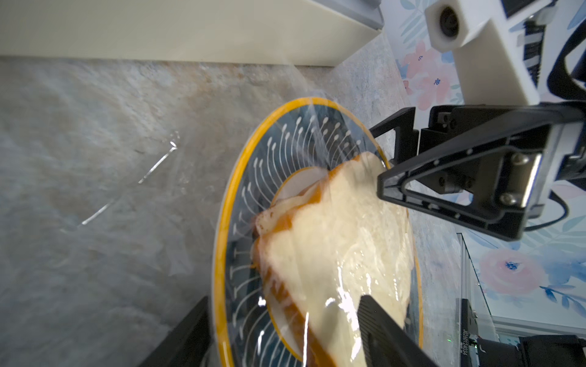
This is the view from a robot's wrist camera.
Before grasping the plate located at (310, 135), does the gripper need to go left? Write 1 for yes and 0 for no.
0
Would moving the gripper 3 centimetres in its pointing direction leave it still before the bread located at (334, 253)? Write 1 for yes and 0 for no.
0
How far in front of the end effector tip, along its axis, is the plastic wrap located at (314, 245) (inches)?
The plastic wrap located at (314, 245) is 0.6 inches ahead.
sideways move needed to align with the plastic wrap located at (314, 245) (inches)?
Roughly 0.5 inches to the right.
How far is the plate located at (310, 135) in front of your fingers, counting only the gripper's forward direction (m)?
Around 0.076 metres to go.
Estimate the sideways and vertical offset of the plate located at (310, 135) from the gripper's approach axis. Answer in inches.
The in-plane displacement from the gripper axis to the plate located at (310, 135) amounts to 0.6 inches to the right and 2.1 inches up.
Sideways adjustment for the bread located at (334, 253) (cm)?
My estimate is 2.4 centimetres to the right.
